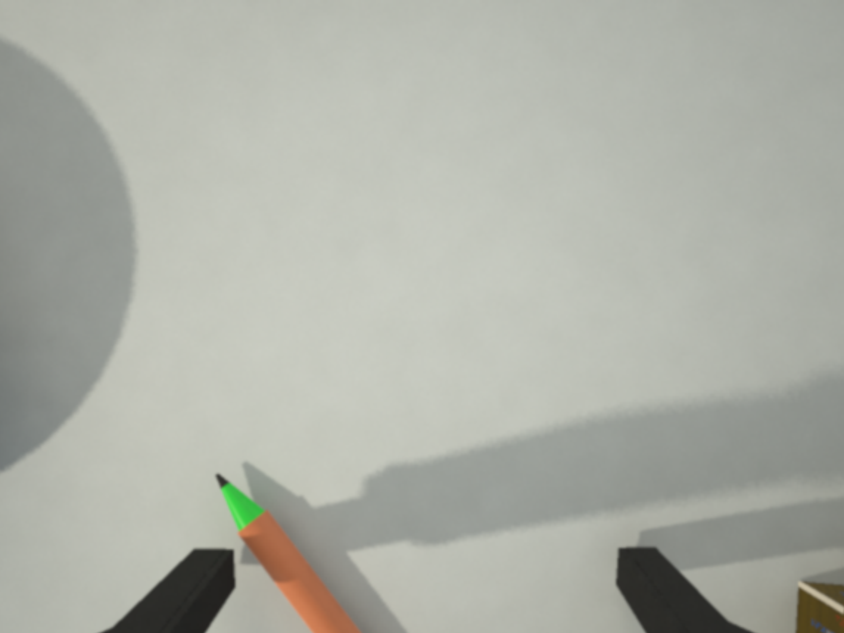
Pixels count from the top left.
[request] Sideways distance, fingertips to the spot at 187,93?
(1) 0.069 metres left (2) 0.069 metres right
[reply] 1
[request] Sideways distance, fingertips to the pen at 314,601?
(1) 0.030 metres left (2) 0.030 metres right
[reply] 1
[request] Sideways distance, fingertips to the spot at 333,11?
(1) 0.027 metres left (2) 0.027 metres right
[reply] 1
[request] Sideways distance, fingertips to the spot at 503,192?
(1) 0.022 metres left (2) 0.022 metres right
[reply] 2
[request] what is distance of the pen at 314,601 to the camera
(1) 0.121 metres (2) 0.783 metres (3) 0.226 metres (4) 0.420 metres
[reply] 1
